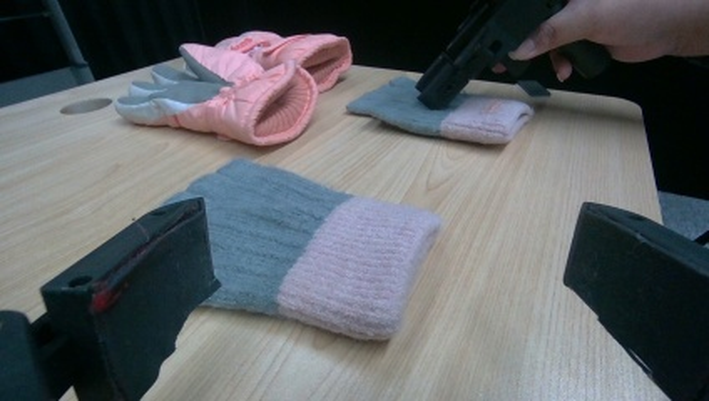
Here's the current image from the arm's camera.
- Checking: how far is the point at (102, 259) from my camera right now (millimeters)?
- About 62 mm.
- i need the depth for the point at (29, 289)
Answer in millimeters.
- About 176 mm.
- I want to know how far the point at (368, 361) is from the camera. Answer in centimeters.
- About 14.1 cm.
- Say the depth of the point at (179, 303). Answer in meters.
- About 0.077 m.
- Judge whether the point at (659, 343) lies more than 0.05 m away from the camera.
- Yes.
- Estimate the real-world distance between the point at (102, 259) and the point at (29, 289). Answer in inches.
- About 6.5 in.
